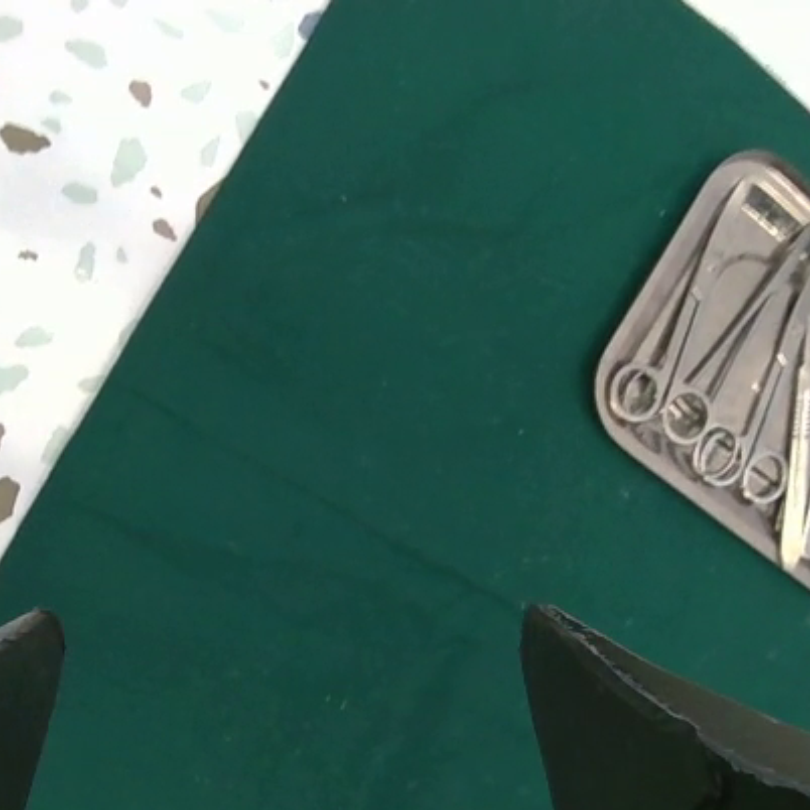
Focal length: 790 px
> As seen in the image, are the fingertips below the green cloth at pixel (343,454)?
Yes.
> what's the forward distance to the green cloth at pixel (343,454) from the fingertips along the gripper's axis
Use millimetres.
168 mm more.
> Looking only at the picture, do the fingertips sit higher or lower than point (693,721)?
The fingertips are higher in the picture.
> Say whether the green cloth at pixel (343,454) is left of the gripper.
No
